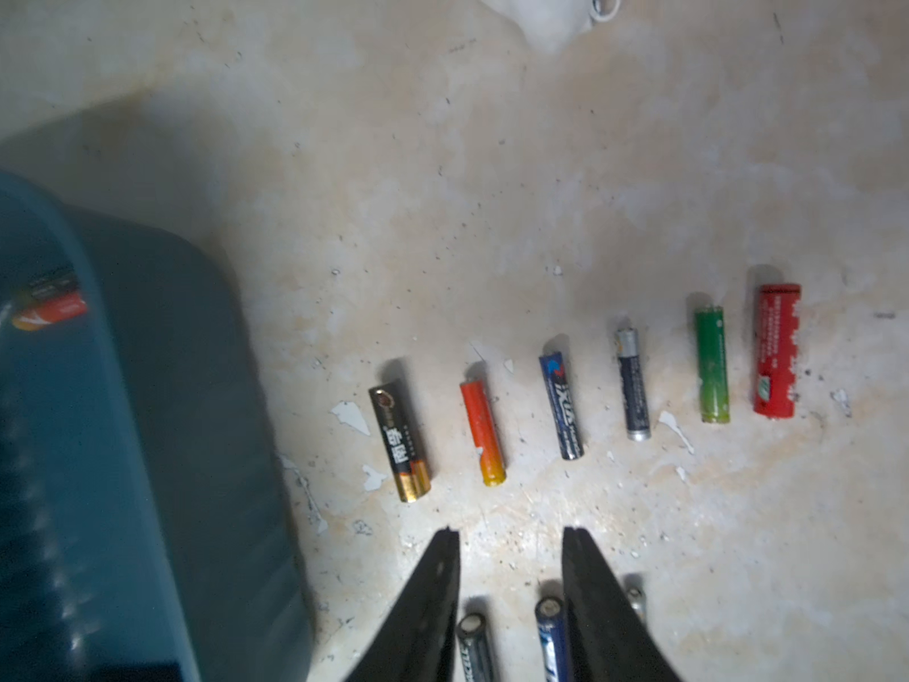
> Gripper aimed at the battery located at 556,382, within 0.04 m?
Yep.
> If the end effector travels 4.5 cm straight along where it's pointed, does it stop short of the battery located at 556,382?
Yep.
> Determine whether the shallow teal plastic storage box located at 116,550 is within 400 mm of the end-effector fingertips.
Yep.
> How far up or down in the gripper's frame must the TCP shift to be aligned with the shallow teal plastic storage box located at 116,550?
0.091 m down.
